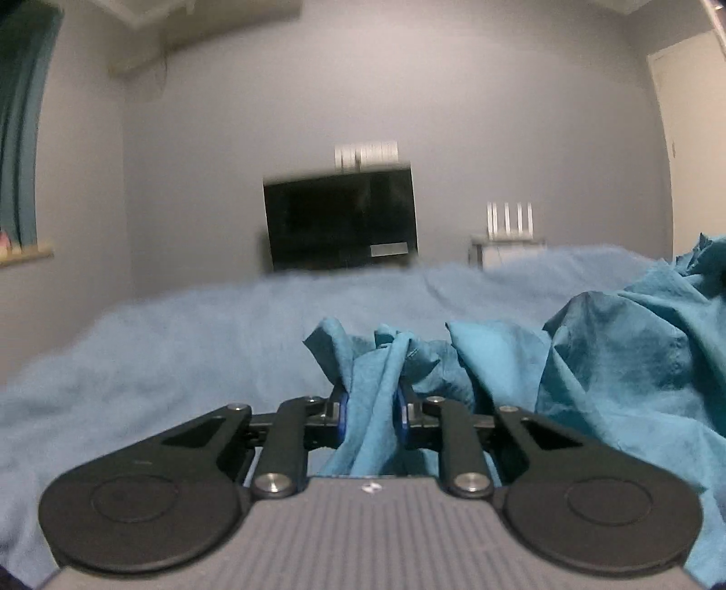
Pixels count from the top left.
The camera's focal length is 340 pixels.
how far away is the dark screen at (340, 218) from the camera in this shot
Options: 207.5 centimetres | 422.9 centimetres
207.5 centimetres

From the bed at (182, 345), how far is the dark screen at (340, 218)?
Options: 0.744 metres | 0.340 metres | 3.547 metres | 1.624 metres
1.624 metres

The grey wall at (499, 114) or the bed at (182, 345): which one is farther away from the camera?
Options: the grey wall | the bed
the grey wall

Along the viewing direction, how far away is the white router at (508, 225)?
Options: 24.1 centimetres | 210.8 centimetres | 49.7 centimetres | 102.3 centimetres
210.8 centimetres

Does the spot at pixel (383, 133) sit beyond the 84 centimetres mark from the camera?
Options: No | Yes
Yes

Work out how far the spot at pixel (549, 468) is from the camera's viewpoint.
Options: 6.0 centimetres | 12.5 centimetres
6.0 centimetres

